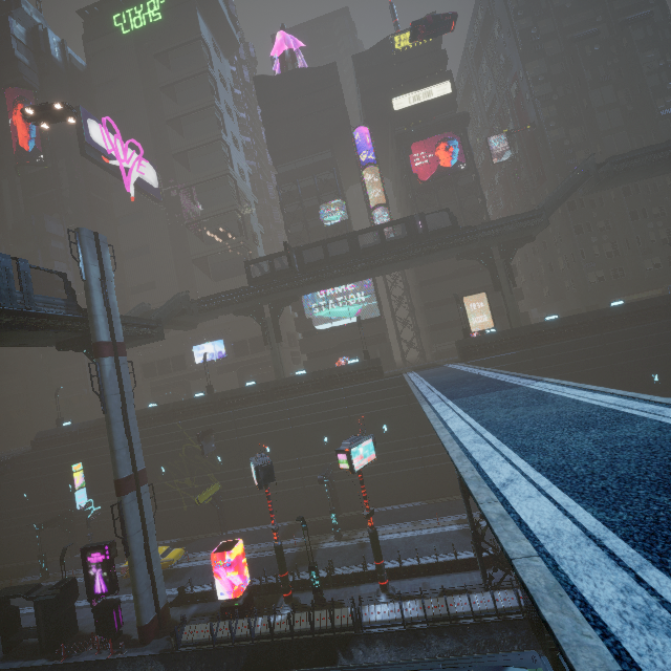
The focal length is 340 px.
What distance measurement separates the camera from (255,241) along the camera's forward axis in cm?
5878

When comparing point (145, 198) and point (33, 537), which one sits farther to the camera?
point (145, 198)

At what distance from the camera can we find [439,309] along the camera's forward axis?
4272 cm

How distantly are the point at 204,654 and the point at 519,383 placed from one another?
22.9m

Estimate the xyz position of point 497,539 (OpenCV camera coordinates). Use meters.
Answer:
(1.87, 2.36, 3.88)

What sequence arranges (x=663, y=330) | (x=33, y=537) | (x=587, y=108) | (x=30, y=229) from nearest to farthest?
(x=663, y=330)
(x=33, y=537)
(x=587, y=108)
(x=30, y=229)

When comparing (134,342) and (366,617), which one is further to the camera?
(134,342)

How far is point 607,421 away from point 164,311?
33.9 m

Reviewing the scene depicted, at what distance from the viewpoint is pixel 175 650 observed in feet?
64.7

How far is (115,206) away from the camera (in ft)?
184

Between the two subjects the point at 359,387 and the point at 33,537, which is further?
the point at 33,537

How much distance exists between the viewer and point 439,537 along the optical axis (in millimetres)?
25328

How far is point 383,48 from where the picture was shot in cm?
4547

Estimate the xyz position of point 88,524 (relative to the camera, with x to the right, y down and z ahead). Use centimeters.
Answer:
(-2360, 1809, 3206)

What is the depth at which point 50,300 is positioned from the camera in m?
20.8

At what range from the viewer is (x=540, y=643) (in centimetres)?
1495

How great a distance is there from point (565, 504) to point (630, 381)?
113ft

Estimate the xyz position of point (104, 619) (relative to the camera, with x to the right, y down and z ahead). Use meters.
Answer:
(-15.03, 18.44, 21.81)

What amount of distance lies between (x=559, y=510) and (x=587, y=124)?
2151 inches

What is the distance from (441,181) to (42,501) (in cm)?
6238

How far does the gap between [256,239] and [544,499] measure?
60941 mm

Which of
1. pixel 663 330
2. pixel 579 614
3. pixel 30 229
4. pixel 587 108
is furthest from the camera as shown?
pixel 30 229

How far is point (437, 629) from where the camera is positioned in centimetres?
1742
